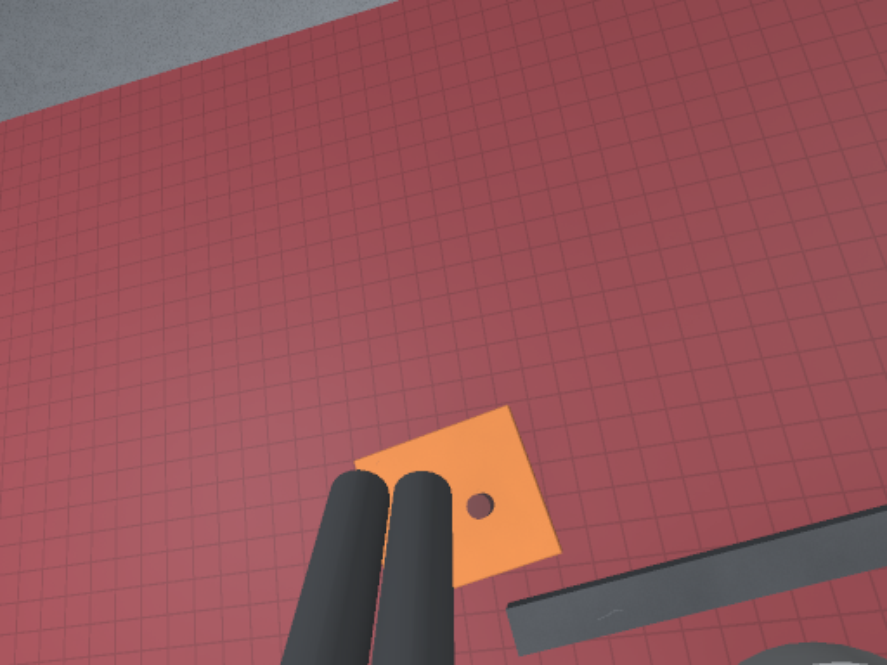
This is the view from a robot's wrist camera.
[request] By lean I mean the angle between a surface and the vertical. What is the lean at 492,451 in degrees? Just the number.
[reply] 90
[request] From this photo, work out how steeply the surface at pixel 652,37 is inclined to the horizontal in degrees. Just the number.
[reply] 0
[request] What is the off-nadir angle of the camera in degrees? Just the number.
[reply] 18
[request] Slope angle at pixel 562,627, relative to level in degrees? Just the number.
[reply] 0
